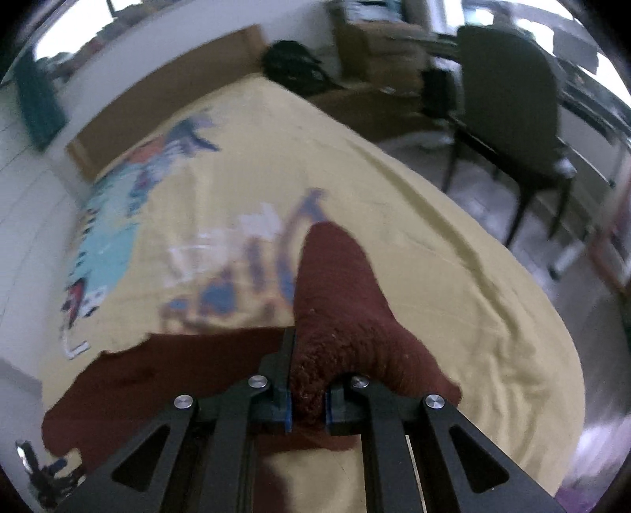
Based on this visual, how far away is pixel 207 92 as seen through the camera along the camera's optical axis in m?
1.107

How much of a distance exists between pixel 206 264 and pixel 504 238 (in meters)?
1.194

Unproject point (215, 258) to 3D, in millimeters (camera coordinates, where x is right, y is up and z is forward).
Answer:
(-177, 21, 432)

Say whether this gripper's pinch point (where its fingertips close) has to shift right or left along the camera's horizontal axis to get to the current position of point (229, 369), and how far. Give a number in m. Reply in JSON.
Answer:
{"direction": "left", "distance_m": 0.108}

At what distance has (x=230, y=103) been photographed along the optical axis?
98.8cm

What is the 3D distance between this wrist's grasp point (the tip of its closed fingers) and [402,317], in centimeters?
19.5

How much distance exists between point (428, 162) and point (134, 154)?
1.755 metres

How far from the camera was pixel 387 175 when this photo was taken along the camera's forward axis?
453mm

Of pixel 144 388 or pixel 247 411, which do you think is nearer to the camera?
pixel 247 411

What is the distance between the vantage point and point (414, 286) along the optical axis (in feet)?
1.001

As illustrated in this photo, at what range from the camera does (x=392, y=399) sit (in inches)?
2.66

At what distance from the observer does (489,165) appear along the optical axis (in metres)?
1.132

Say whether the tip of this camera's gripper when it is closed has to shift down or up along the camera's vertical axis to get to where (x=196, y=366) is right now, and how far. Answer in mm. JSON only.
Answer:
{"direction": "down", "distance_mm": 101}

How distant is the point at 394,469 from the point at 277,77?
5.227 feet

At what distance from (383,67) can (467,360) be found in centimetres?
158.1

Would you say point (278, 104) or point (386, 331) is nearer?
point (386, 331)

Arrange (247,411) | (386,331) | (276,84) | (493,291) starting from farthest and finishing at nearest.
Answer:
(276,84) → (493,291) → (386,331) → (247,411)

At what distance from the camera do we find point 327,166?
1.709 feet

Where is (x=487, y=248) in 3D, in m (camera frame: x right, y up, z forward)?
(0.268, 0.032, 0.299)

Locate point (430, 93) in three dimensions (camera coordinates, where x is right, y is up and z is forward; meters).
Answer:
(0.706, 1.042, 1.032)

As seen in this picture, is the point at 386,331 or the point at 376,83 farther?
the point at 376,83

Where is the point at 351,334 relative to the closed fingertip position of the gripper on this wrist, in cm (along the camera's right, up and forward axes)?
(1.4, 1.2, -3.9)

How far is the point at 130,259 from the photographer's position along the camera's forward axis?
1.740 ft

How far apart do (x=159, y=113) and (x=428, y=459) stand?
1753 mm

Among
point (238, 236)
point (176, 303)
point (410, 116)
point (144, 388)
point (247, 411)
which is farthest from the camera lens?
point (410, 116)

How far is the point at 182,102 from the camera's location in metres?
1.083

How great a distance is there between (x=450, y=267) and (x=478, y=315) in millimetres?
81
